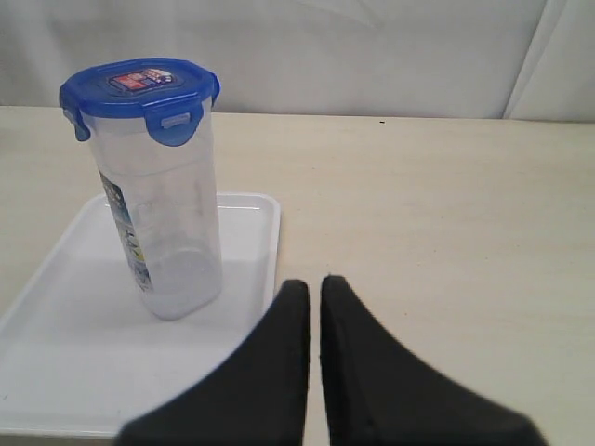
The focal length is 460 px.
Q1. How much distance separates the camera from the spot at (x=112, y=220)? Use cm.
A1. about 47 cm

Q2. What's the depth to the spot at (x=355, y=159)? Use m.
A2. about 0.59 m

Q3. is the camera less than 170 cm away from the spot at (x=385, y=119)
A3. yes

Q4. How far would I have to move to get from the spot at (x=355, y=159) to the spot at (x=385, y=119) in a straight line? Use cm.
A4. about 14 cm

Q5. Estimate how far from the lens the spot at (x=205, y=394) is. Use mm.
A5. about 64 mm

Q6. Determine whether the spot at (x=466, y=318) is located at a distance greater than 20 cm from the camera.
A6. yes

